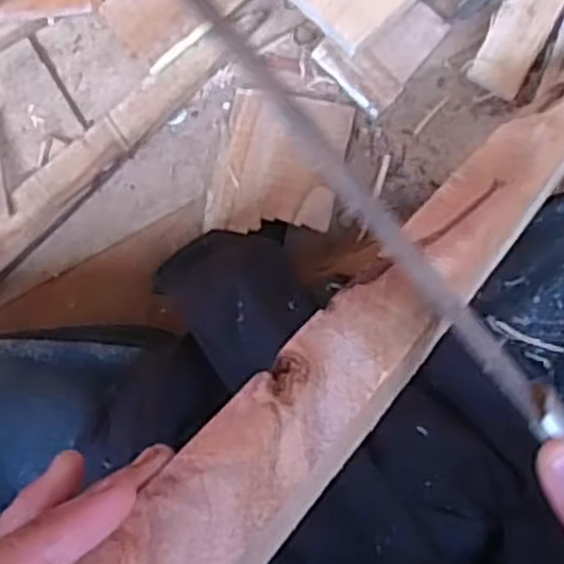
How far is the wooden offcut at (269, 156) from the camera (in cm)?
54.1
